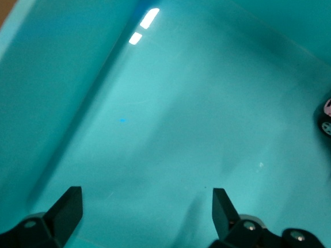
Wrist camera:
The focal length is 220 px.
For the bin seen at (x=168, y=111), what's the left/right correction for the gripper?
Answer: Right by 1.5 cm
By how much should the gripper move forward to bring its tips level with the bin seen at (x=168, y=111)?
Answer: 2.4 cm
